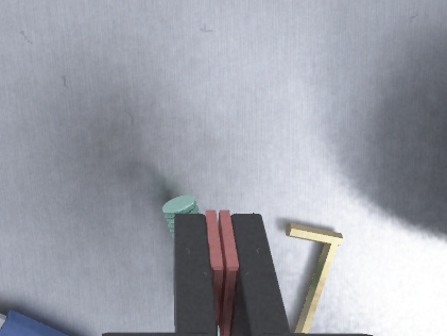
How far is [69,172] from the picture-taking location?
0.162 meters

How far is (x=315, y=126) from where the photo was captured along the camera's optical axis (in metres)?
0.181

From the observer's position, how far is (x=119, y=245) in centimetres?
17.3

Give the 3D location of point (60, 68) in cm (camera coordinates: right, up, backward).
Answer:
(-5.3, 3.3, -15.3)

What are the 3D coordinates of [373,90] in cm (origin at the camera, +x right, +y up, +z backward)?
(5.3, 2.8, -18.3)

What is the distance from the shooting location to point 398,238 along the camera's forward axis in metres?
0.202

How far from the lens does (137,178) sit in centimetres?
16.8

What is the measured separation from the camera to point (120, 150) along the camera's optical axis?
0.540ft

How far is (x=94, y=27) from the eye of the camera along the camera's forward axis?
152 millimetres

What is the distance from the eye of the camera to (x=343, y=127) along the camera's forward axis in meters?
0.184

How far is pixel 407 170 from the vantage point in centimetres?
19.5
